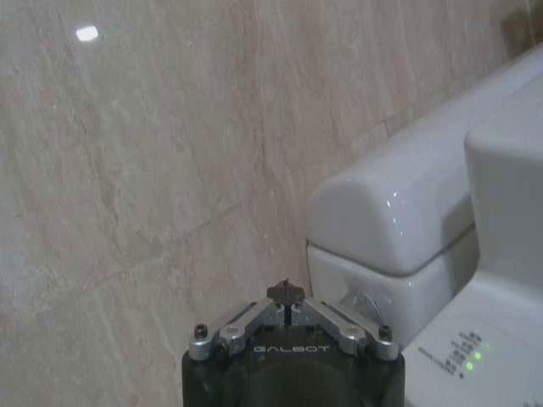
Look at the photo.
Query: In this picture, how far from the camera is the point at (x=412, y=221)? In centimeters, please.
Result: Close to 31.9 cm.
